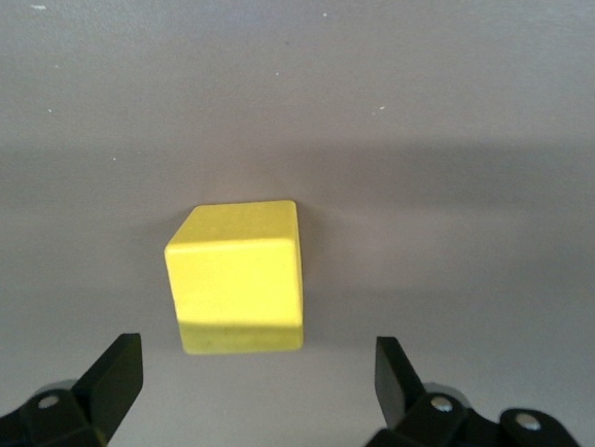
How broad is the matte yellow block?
Around 50 mm.
